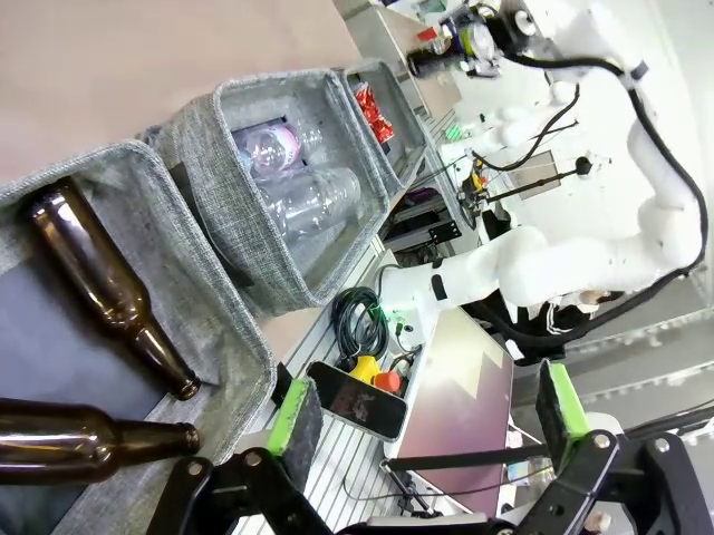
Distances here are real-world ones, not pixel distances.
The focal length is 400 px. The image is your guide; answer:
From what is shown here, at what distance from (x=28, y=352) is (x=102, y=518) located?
13.1 cm

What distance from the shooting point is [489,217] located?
6.824 feet

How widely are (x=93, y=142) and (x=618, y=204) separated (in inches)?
137.75

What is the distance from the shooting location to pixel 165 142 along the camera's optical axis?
319 mm

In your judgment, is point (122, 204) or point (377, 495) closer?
point (122, 204)

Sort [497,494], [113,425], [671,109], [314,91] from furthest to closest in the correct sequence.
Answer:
[671,109]
[497,494]
[314,91]
[113,425]

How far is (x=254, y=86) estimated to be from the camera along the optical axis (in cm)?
35.8

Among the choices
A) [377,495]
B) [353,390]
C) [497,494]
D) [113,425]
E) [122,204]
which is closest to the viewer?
[113,425]

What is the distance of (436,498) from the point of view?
2.454 ft

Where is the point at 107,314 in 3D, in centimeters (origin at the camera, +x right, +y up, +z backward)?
(-17.3, -2.9, -24.2)

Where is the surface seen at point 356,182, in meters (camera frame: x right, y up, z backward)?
(-0.001, 0.117, -0.509)

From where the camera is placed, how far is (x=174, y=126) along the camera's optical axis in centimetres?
31.2

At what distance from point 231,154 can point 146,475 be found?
0.263 meters

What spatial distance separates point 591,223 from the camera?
9.787 feet

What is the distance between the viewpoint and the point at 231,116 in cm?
41.8

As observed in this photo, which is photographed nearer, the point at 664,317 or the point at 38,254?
the point at 38,254

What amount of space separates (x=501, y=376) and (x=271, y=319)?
94.8 cm

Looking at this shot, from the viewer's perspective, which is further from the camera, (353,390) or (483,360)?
(483,360)

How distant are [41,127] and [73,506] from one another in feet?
0.975

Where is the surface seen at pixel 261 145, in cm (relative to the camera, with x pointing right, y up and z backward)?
(-10.5, 14.0, -42.0)

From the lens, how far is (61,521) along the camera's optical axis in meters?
0.188

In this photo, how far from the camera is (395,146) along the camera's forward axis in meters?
0.861

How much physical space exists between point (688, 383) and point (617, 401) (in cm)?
60.1
